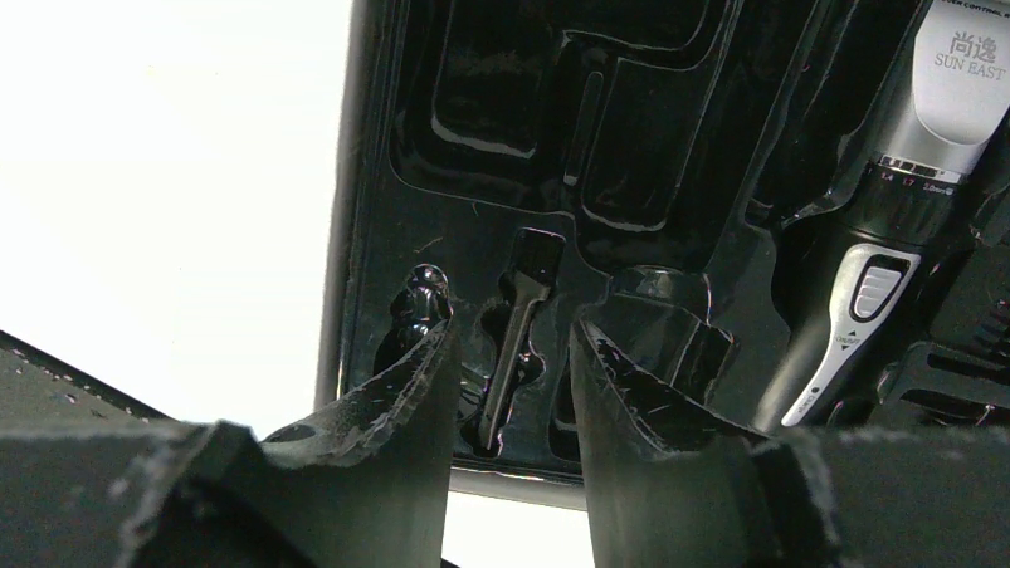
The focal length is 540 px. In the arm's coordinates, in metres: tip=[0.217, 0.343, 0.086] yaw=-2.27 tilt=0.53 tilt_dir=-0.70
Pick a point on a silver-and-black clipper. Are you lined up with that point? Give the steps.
Silver-and-black clipper: pixel (917, 166)
Spot straight below the gripper: (515, 300)
Error right in the image: about 0.117 m
Error up in the image: about 0.042 m
Image right, in the arm's axes = (cos(yaw), sin(yaw)) = (cos(-2.27), sin(-2.27)) = (-0.644, -0.765)
Image up, in the arm's axes = (-sin(yaw), cos(yaw)) = (0.765, -0.644)
Move = error right * image right + error up * image up = 0.117 * (-0.644, -0.765) + 0.042 * (0.765, -0.644) = (-0.043, -0.117) m
Goal = tip + move = (0.217, 0.343) + (-0.043, -0.117) = (0.174, 0.226) m
Length of the move = sqrt((-0.043)^2 + (-0.117)^2) = 0.125 m
Lined up (within 0.02 m)? 0.125 >= 0.02, so no
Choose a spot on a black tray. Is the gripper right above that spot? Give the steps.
Black tray: pixel (408, 235)
Spot straight below the gripper: (515, 300)
Error right in the image: about -0.031 m
Error up in the image: about 0.022 m
Image right, in the arm's axes = (cos(yaw), sin(yaw)) = (cos(-2.27), sin(-2.27)) = (-0.644, -0.765)
Image up, in the arm's axes = (-sin(yaw), cos(yaw)) = (0.765, -0.644)
Move = error right * image right + error up * image up = -0.031 * (-0.644, -0.765) + 0.022 * (0.765, -0.644) = (0.037, 0.010) m
Goal = tip + move = (0.217, 0.343) + (0.037, 0.010) = (0.254, 0.353) m
Length of the move = sqrt(0.037^2 + 0.010^2) = 0.038 m
Lined up (within 0.02 m)? 0.038 >= 0.02, so no
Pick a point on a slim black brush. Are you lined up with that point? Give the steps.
Slim black brush: pixel (518, 323)
Spot straight below the gripper: (515, 300)
Error right in the image: about 0.001 m
Error up in the image: about -0.007 m
Image right, in the arm's axes = (cos(yaw), sin(yaw)) = (cos(-2.27), sin(-2.27)) = (-0.644, -0.765)
Image up, in the arm's axes = (-sin(yaw), cos(yaw)) = (0.765, -0.644)
Move = error right * image right + error up * image up = 0.001 * (-0.644, -0.765) + (-0.007) * (0.765, -0.644) = (-0.006, 0.004) m
Goal = tip + move = (0.217, 0.343) + (-0.006, 0.004) = (0.211, 0.347) m
Length of the move = sqrt((-0.006)^2 + 0.004^2) = 0.007 m
Lined up (within 0.02 m)? 0.007 < 0.02, so yes
